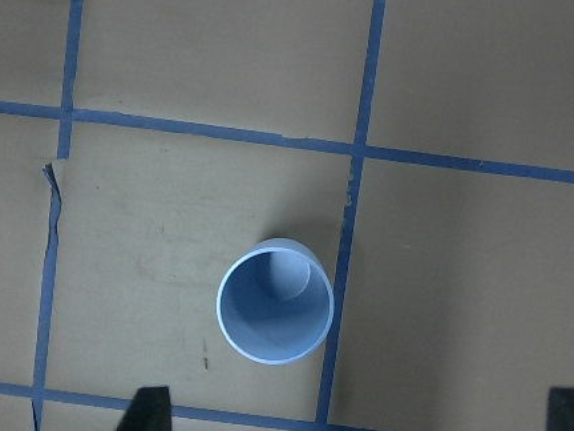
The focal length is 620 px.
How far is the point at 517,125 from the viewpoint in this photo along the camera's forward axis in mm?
497

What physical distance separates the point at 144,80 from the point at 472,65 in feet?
0.88

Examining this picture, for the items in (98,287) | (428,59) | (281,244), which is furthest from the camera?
(98,287)

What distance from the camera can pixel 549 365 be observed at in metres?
0.52

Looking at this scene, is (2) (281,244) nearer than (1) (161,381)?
Yes

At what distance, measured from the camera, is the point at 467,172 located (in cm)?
50.4

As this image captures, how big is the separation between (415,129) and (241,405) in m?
0.28

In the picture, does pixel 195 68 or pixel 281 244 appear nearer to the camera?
pixel 281 244

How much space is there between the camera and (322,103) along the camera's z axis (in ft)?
1.64

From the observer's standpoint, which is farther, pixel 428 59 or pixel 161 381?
pixel 161 381

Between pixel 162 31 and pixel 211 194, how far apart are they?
13.9 cm

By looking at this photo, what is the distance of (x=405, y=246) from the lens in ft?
1.69

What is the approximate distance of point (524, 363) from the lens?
523 mm

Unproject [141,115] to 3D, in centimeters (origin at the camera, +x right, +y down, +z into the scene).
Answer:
(-11.9, -8.2, 50.6)

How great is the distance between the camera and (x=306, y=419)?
53.6 centimetres

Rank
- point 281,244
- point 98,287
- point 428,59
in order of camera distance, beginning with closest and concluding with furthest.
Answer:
point 281,244
point 428,59
point 98,287

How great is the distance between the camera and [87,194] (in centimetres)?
51.6

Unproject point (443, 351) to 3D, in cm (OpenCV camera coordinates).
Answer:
(13.2, 11.5, 52.5)

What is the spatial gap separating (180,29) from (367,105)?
0.539 ft

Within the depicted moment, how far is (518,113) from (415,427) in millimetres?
278

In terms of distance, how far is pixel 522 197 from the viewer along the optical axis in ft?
1.66

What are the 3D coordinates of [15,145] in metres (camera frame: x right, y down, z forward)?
(-0.224, -0.058, 0.512)

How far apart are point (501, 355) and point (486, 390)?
1.27 inches
